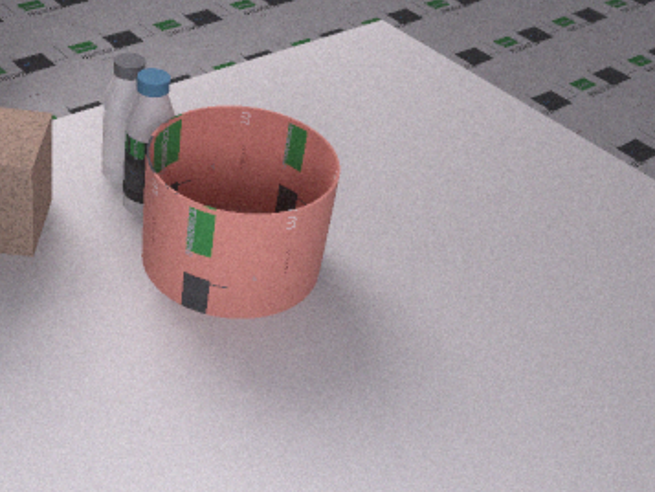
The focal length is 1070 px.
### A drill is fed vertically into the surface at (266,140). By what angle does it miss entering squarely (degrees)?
90 degrees.

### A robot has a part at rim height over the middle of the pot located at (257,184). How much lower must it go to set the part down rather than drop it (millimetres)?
110mm.

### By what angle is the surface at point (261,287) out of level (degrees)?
89 degrees.

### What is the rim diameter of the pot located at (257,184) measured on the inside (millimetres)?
163mm.

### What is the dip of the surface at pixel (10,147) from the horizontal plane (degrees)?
0 degrees.

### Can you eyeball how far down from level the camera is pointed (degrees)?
38 degrees.

